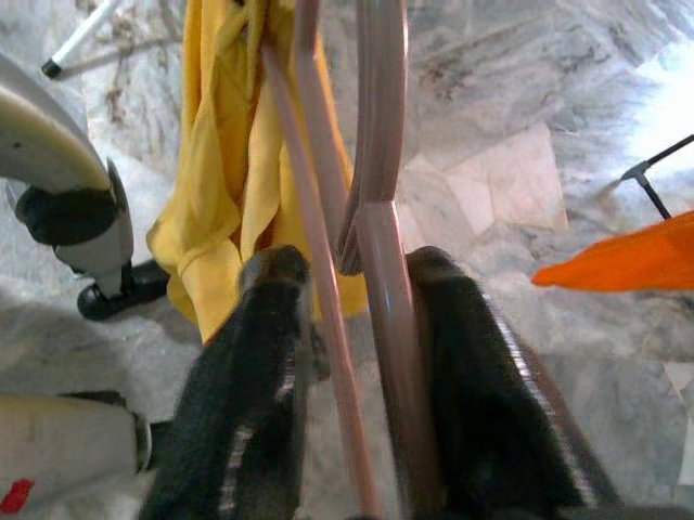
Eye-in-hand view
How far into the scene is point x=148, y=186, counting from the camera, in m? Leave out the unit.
0.846
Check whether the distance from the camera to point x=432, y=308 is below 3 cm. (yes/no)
no
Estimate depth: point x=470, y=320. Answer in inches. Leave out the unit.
2.7
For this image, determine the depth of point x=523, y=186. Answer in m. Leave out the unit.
1.075
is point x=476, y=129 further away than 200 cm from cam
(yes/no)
no
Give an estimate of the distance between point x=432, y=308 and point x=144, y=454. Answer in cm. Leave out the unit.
46.5
